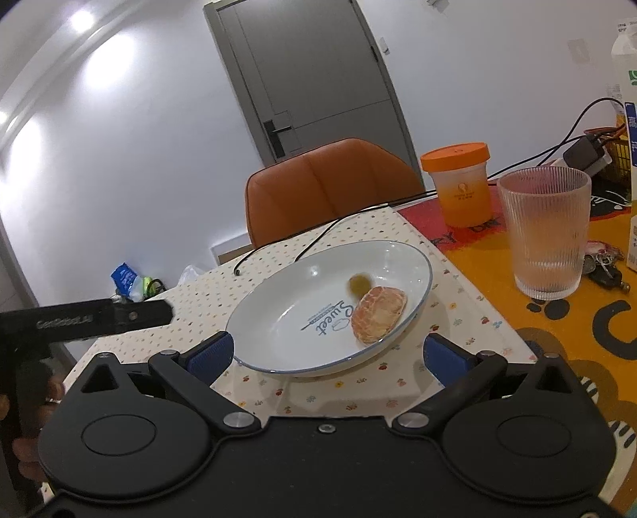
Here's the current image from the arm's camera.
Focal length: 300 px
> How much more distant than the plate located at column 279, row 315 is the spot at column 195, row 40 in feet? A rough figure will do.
3
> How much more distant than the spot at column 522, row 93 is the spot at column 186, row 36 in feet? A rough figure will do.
2
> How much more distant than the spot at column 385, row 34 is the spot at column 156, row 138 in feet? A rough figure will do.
1
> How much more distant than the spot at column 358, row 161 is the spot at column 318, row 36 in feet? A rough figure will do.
2
